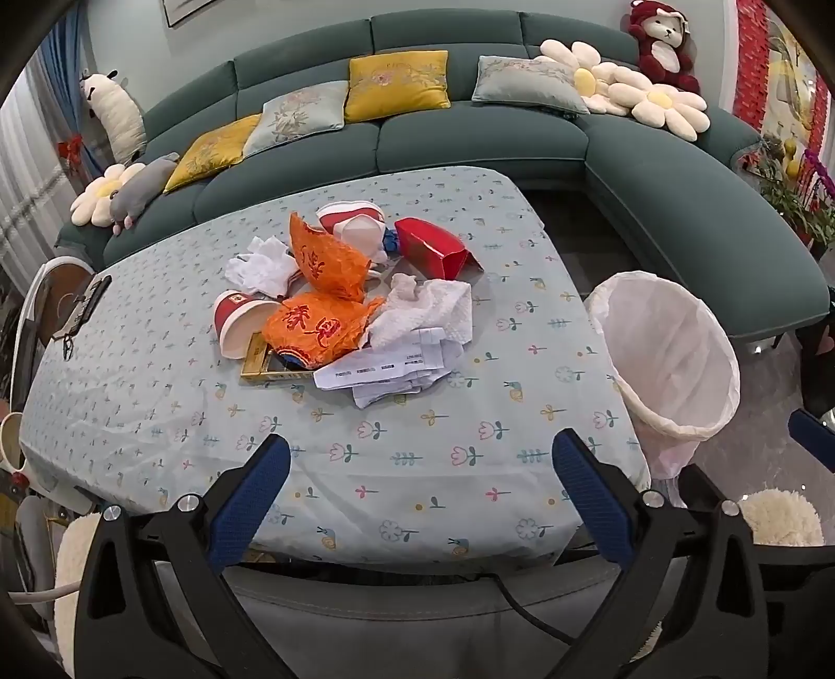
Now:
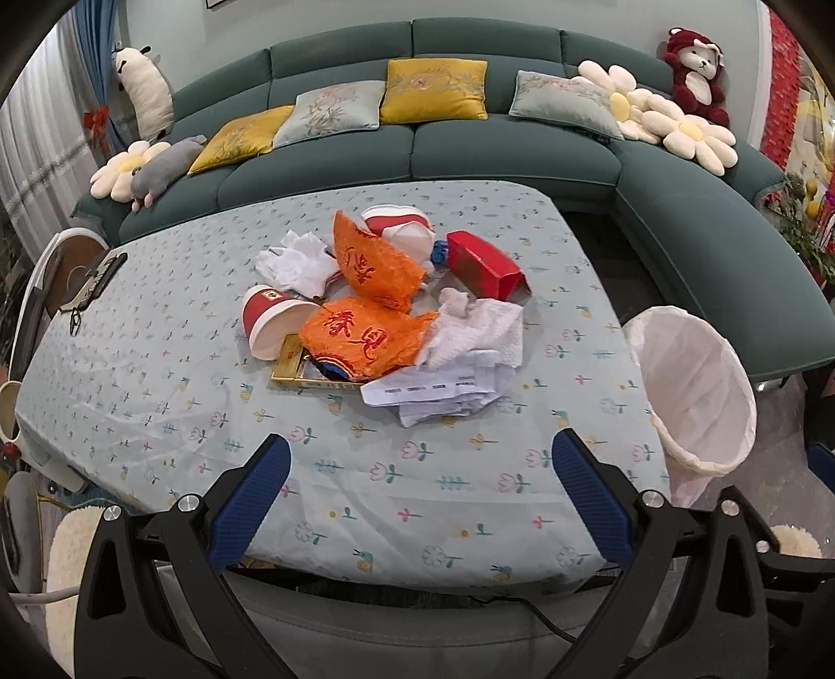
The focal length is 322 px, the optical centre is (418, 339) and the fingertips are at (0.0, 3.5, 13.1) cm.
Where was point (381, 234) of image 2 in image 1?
[332, 230]
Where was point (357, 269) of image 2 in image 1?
[310, 265]
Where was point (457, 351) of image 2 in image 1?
[400, 331]
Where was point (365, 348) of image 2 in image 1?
[319, 337]
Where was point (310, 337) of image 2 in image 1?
[271, 333]
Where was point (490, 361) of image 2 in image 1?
[434, 338]
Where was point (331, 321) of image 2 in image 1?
[288, 316]
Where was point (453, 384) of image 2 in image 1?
[402, 363]
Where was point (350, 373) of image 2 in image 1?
[306, 362]
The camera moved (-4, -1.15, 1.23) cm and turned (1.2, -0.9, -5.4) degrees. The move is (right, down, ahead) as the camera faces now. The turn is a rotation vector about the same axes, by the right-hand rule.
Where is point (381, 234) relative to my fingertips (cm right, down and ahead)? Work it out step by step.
Match in image 1: (332, 230)
Lens distortion: too large to triangulate
Depth by eye ≈ 33.3 cm
Right of the camera ≈ -4.0 cm
Down from the camera ≈ -11.2 cm
Offset = (right, down, depth) - fingertips = (-4.0, -11.2, 33.3) - (0.0, 3.5, 13.1) = (-4.0, -14.7, 20.2) cm
If I closed now, would that point be between the fingertips? no
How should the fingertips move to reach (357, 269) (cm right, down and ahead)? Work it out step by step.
Match in image 1: (310, 265)
Lens distortion: too large to triangulate
Depth by eye ≈ 31.6 cm
Right of the camera ≈ -6.2 cm
Down from the camera ≈ -7.1 cm
Offset = (right, down, depth) - fingertips = (-6.2, -7.1, 31.6) - (0.0, 3.5, 13.1) = (-6.2, -10.6, 18.5) cm
If I closed now, would that point be between the fingertips? no
